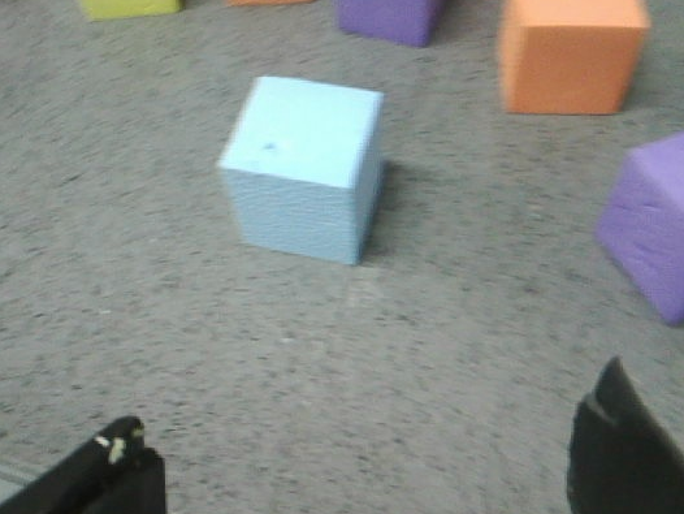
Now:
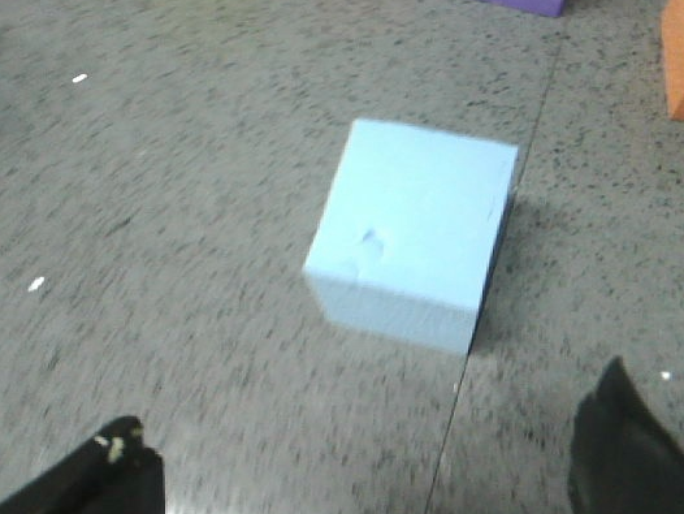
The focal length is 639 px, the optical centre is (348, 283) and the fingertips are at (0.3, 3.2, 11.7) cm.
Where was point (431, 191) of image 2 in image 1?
[317, 119]
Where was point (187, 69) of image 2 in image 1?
[132, 76]
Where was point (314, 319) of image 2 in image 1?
[232, 243]
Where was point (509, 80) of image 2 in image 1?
[387, 86]
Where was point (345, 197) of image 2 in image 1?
[252, 123]
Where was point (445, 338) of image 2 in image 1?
[335, 242]
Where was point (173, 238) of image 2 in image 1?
[116, 188]
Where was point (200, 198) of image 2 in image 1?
[140, 161]
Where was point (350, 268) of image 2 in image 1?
[254, 166]
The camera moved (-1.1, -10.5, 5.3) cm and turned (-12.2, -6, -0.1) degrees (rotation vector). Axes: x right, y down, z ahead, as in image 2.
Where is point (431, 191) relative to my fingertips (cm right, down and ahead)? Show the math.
Same point in image 1: (317, 119)
Lens distortion: small
With the camera's turn undone = (317, 119) rotated by (12.2, 6, 0.1) degrees = (385, -37)
Shift in y = -37 - 191 = -228 px
Pixels from centre = -37 - 283 = -320 px
Depth = (focal length × move down - pixels from centre × move ahead) / shift = (639 × (-10.5) - (-320) × 5.3) / (-228) = (-6709.5 - (-1696)) / (-228) = -5013.5 / (-228) = 22.0 cm
Right of the camera = (x - centre x) × depth / focal length = (431 - 348) × 22.0 / 639 = 2.9 cm
Down from the camera = (y - centre y) × depth / focal length = (191 - 283) × 22.0 / 639 = -3.2 cm
Offset = (right, down, depth) - fingertips = (2.9, -3.2, 22.0) - (0.3, 3.2, 11.7) = (2.6, -6.4, 10.3) cm
Would the fingertips close on that exact spot? no
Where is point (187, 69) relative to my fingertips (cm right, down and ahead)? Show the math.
Same point in image 1: (132, 76)
Lens distortion: small
With the camera's turn undone = (132, 76) rotated by (12.2, 6, 0.1) degrees = (188, -79)
Shift in y = -79 - 69 = -148 px
Pixels from centre = -79 - 283 = -362 px
Depth = (focal length × move down - pixels from centre × move ahead) / shift = (639 × (-10.5) - (-362) × 5.3) / (-148) = (-6709.5 - (-1918.6)) / (-148) = -4790.9 / (-148) = 32.4 cm
Right of the camera ≈ -8.1 cm
Down from the camera ≈ -10.7 cm
Offset = (right, down, depth) - fingertips = (-8.1, -10.7, 32.4) - (0.3, 3.2, 11.7) = (-8.4, -13.9, 20.7) cm
Would the fingertips close on that exact spot? no
